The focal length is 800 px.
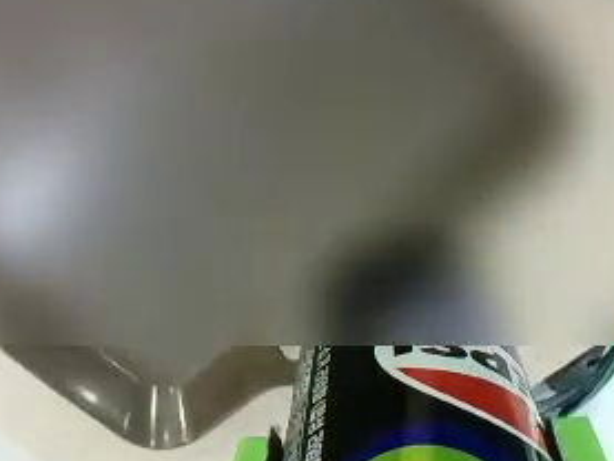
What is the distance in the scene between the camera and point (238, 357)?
1.323 ft

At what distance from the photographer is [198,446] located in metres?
0.453

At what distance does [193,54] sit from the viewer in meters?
0.324

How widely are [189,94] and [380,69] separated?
0.081 meters

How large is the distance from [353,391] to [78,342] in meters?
0.305

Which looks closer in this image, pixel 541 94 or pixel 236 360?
pixel 541 94

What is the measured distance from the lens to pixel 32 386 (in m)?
0.439

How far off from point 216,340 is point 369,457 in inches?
11.50

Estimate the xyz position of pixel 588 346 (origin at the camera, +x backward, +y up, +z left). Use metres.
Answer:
(-0.388, -0.059, -0.142)

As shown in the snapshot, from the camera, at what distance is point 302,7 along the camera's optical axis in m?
0.310

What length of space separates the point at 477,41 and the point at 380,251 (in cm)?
10.8

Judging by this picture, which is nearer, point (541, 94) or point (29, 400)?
point (541, 94)

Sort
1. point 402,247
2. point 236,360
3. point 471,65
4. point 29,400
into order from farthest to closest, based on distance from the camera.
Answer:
1. point 29,400
2. point 236,360
3. point 402,247
4. point 471,65

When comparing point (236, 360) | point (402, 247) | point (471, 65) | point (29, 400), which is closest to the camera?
point (471, 65)

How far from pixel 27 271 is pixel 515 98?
0.823 ft

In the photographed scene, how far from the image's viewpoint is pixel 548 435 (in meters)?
0.133

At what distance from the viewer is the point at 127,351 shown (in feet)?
1.364

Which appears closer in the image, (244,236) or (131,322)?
(244,236)

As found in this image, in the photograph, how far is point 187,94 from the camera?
334 mm

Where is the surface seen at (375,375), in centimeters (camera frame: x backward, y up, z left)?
(-14.2, -2.6, -1.2)

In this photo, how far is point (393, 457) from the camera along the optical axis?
0.117m

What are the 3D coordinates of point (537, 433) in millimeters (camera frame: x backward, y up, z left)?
(-130, -35, -39)

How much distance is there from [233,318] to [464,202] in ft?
0.420
